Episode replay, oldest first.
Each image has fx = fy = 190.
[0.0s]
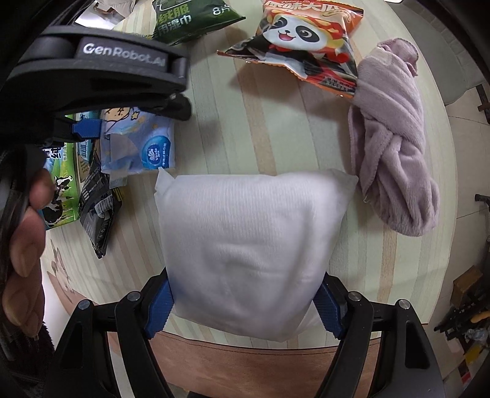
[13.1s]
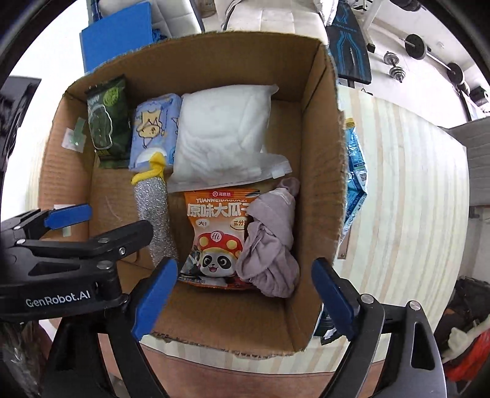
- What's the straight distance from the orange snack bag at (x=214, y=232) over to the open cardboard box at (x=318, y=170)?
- 11.2 centimetres
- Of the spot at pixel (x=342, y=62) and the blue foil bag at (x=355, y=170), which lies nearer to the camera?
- The blue foil bag at (x=355, y=170)
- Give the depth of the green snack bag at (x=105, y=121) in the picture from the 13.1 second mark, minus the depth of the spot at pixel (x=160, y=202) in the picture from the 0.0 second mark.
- 8.0 centimetres
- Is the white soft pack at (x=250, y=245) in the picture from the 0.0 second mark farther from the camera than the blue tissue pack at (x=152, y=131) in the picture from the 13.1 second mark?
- No
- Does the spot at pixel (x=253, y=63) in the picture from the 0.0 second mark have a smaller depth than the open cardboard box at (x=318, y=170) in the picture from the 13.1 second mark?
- Yes
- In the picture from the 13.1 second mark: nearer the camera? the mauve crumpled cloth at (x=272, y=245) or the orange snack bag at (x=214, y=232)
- The mauve crumpled cloth
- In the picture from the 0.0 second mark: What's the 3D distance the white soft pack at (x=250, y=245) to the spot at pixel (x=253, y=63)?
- 10.4 centimetres
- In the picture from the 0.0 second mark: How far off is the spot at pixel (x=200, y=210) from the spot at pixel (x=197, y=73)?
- 9.1 centimetres
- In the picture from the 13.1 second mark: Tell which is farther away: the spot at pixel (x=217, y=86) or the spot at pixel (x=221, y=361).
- The spot at pixel (x=221, y=361)
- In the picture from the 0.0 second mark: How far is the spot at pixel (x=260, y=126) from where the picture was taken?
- 9.7 centimetres
